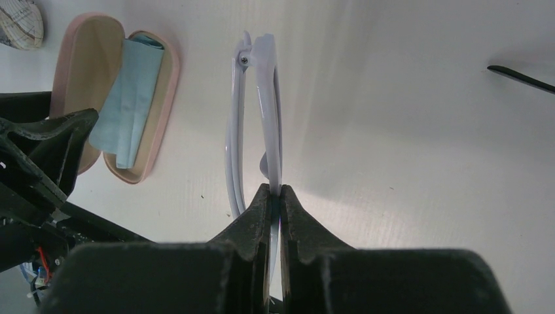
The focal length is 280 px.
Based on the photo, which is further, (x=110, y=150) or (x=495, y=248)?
(x=110, y=150)

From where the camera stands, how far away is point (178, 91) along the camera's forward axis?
27.6cm

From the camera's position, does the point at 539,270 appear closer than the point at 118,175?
Yes

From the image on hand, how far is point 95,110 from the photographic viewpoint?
242 millimetres

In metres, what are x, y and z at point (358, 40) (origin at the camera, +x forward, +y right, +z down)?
(0.201, 0.057, -0.084)

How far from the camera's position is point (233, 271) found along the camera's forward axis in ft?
0.114

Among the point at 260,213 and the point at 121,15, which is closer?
the point at 260,213

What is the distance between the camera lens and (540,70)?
163 millimetres

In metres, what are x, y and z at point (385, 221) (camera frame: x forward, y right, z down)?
(0.216, 0.081, 0.050)

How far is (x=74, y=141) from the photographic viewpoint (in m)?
0.223

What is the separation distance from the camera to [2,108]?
0.195m

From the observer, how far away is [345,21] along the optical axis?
0.664 ft

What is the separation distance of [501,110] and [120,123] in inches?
12.63

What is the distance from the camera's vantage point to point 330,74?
0.700ft

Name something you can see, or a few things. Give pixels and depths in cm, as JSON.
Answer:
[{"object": "sunglasses", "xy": [268, 98], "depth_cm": 9.6}]

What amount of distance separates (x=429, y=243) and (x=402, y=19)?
159 mm

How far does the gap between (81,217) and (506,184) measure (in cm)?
47.6

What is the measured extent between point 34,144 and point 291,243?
19.2 cm
